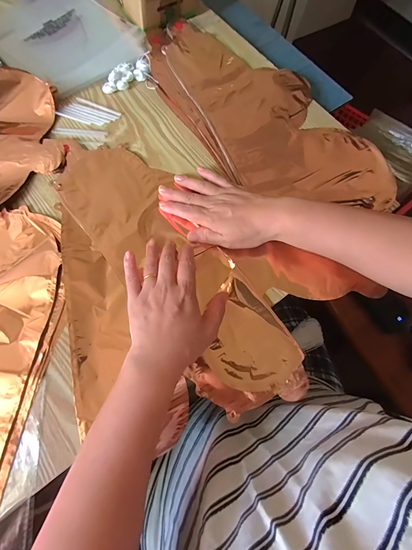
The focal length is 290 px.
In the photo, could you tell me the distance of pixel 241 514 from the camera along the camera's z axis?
26.8 cm

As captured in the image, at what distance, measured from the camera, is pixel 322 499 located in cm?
23.3

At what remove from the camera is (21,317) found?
0.33 m

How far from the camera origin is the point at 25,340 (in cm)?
33.0

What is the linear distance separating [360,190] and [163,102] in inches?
13.28

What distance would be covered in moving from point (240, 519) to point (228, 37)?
2.282 feet

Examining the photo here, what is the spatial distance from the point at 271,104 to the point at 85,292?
41.2cm

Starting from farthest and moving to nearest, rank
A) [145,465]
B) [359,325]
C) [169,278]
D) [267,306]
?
[359,325]
[267,306]
[169,278]
[145,465]

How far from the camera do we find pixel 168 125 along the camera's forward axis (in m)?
0.44

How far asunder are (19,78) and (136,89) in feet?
0.59

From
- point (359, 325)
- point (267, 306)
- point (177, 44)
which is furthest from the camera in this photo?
point (359, 325)

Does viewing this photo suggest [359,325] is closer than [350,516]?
No

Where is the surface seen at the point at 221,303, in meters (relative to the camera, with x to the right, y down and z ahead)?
(0.017, 0.031, 0.351)

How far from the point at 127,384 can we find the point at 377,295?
322mm

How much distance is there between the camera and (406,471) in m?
0.21

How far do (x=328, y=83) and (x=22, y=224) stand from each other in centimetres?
56.8

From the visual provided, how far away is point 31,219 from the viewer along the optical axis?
37.0cm

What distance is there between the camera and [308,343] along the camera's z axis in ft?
1.79

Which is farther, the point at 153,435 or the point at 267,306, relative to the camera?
the point at 267,306

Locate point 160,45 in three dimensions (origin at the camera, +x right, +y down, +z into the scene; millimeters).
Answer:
(-82, -419, 475)

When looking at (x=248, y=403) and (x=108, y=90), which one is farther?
(x=108, y=90)

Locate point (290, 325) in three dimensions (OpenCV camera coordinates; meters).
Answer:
(0.157, 0.090, 0.571)

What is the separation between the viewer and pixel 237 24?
532 mm
